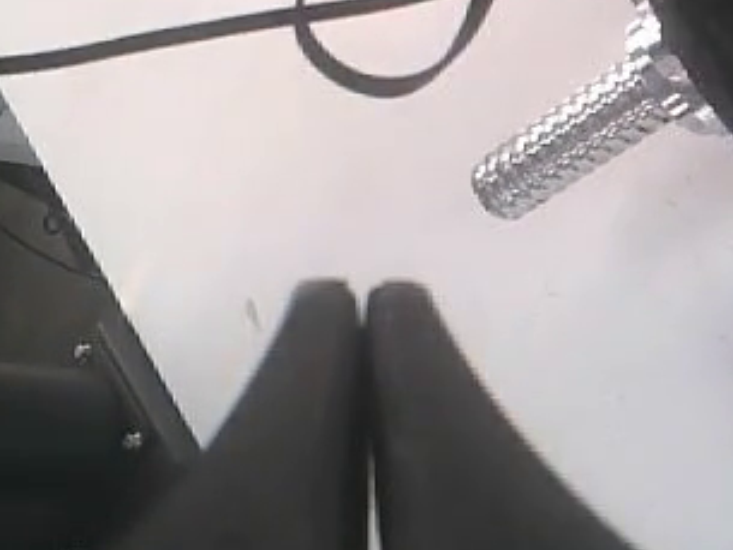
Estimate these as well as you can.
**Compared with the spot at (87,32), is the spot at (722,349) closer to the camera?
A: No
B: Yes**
B

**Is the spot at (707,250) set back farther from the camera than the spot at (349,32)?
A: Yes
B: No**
B

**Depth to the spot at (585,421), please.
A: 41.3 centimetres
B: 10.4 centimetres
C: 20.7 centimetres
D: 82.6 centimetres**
A

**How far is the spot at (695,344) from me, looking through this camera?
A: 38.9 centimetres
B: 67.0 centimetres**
A

